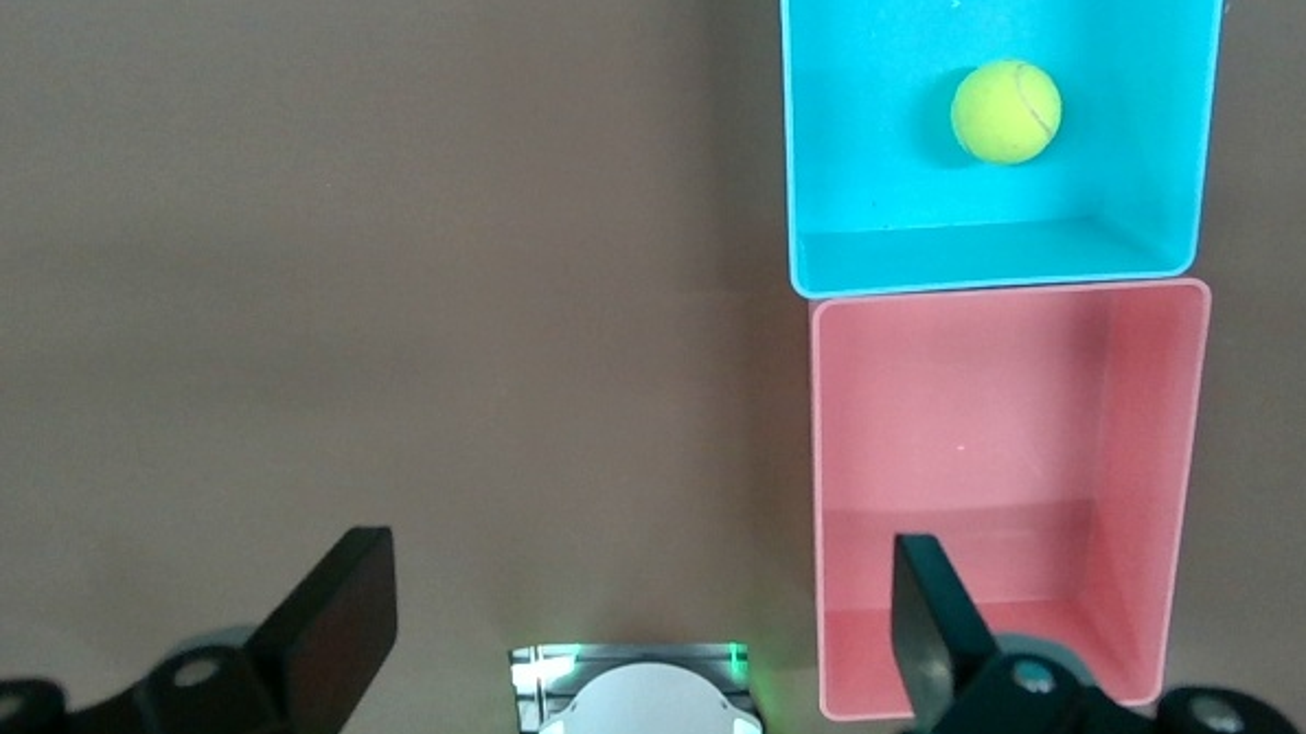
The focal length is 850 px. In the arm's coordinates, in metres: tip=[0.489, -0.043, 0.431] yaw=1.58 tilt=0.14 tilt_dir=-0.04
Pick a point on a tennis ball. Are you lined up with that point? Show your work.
Tennis ball: pixel (1004, 115)
Spot straight below the gripper: (688, 169)
Error right in the picture ≈ 0.193 m
Error up in the picture ≈ 0.040 m
Picture right, in the arm's axes = (cos(yaw), sin(yaw)) = (cos(1.58), sin(1.58)) = (-0.009, 1.000)
Picture up, in the arm's axes = (-sin(yaw), cos(yaw)) = (-1.000, -0.009)
Move = error right * picture right + error up * picture up = 0.193 * (-0.009, 1.000) + 0.040 * (-1.000, -0.009) = (-0.042, 0.193) m
New position = tip + move = (0.489, -0.043) + (-0.042, 0.193) = (0.447, 0.150) m
Length of the move = sqrt((-0.042)^2 + 0.193^2) = 0.198 m
Lined up (within 0.02 m)? 0.198 >= 0.02, so no
